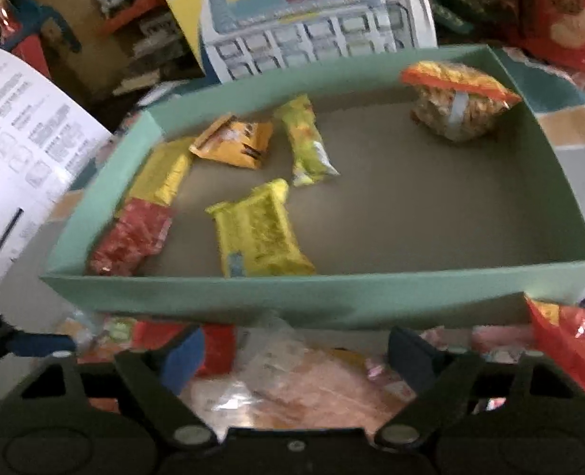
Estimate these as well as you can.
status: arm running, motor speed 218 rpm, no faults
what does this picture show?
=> it shows a teal tray with a few small colorful packets inside and more packets scattered in front of it.
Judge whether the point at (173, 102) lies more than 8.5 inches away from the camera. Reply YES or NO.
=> YES
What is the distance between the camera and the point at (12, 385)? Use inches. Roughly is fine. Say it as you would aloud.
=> ten inches
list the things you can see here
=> teal tray, small colorful packets, printed paper, black gripper parts
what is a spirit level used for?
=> it's used to check whether a surface is perfectly horizontal or vertical.
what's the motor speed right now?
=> the motor speed is 218 rpm.
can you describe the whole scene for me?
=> a teal tray with a grey inside sits in the middle, holding a few small yellow, orange and red packets. more shiny packets are piled in front of it, near some blurry black gripper parts at the bottom edge. behind it there's a cluttered background with printed paper and other colorful items.
